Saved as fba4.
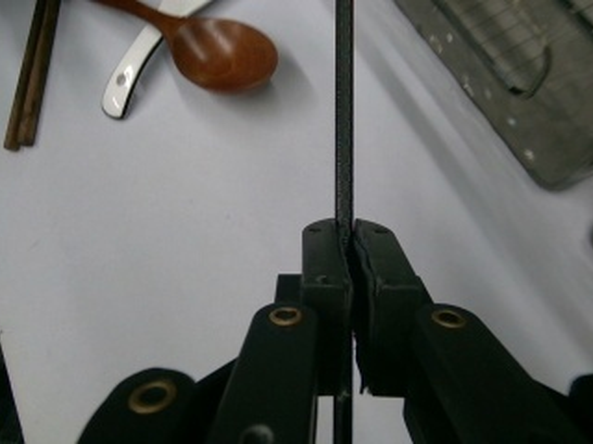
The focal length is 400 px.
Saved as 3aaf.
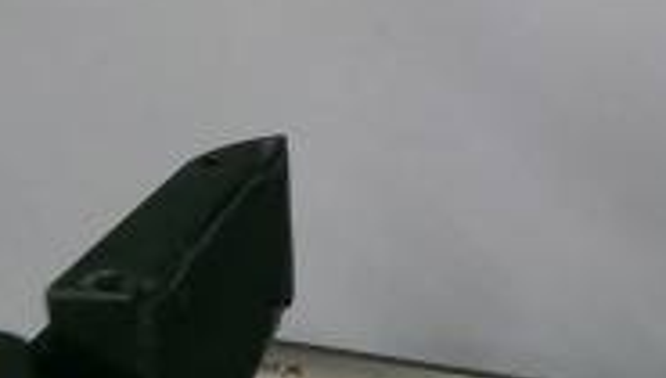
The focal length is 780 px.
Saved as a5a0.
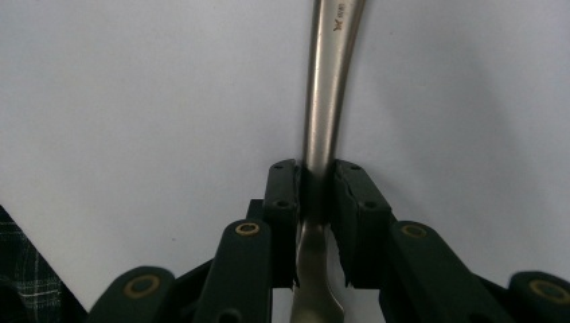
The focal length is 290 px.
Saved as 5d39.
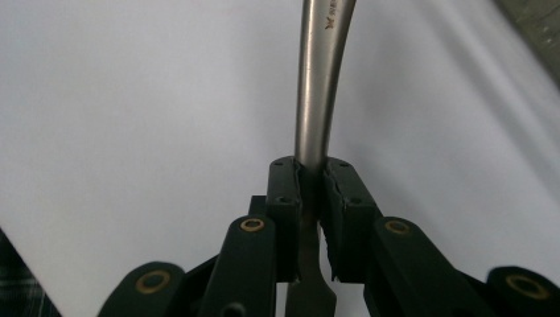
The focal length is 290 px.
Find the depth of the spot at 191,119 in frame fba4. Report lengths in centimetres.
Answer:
21.7cm
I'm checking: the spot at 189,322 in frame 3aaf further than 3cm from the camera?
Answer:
yes
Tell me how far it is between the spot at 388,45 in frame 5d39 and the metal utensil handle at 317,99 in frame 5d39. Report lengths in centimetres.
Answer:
7.5cm
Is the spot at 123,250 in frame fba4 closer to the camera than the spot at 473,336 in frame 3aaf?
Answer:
no
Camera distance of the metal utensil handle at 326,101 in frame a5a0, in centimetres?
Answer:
8.7cm
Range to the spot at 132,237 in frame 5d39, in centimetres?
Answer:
14.1cm
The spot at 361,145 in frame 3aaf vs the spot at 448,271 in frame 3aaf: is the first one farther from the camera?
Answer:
yes
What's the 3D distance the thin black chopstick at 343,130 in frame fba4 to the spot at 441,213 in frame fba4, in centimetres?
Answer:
11.0cm
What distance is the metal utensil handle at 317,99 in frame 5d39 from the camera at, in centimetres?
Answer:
8.4cm
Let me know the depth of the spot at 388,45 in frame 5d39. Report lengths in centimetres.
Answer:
13.5cm
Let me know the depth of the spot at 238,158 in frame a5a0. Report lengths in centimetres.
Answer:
10.3cm
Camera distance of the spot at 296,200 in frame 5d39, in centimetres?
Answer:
7.6cm
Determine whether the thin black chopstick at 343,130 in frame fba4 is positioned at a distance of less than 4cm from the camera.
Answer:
no
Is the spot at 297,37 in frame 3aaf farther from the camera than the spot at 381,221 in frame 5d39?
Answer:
yes
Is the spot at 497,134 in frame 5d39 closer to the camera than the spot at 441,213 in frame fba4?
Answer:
yes
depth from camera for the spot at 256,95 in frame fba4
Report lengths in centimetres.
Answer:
21.4cm
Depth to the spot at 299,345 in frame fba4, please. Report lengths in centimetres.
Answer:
6.3cm
